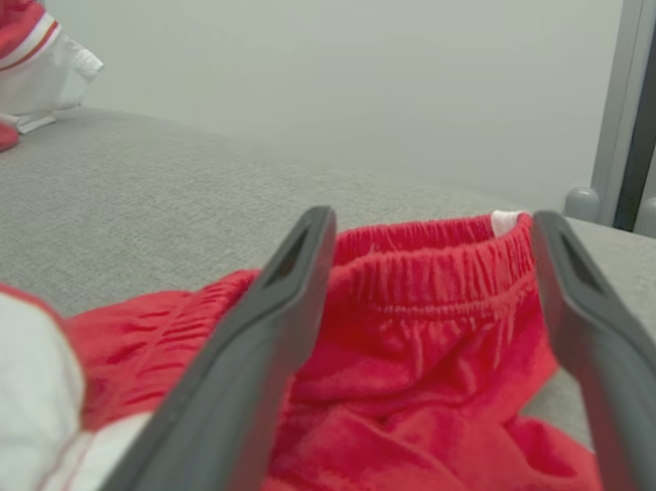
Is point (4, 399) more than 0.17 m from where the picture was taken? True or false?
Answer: False.
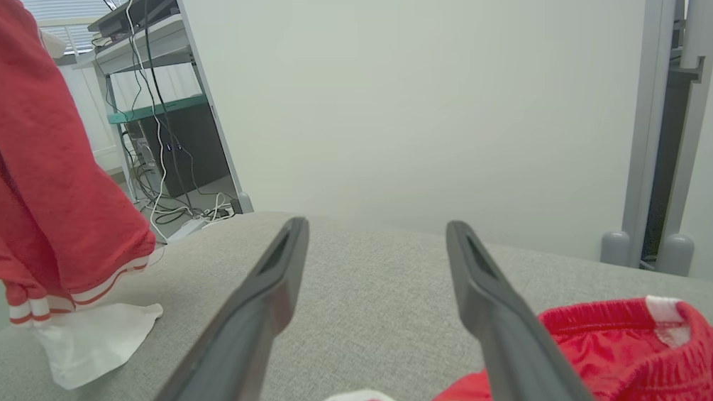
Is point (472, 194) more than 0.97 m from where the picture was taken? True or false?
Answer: False.
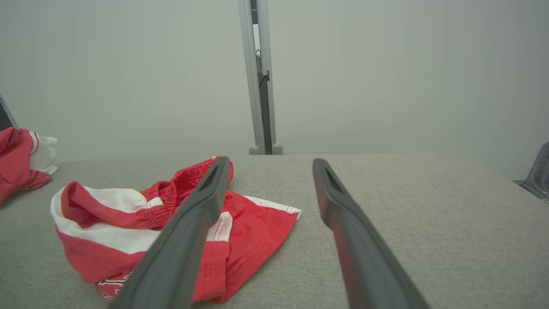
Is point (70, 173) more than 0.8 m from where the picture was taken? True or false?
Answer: False.
